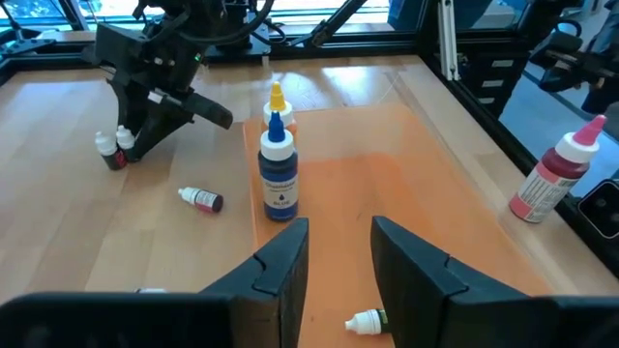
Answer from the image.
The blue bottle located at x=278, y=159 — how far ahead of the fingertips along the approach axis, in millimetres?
154 mm
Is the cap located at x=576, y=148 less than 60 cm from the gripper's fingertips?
yes
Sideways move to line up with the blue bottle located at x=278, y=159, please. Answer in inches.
1.5 in left
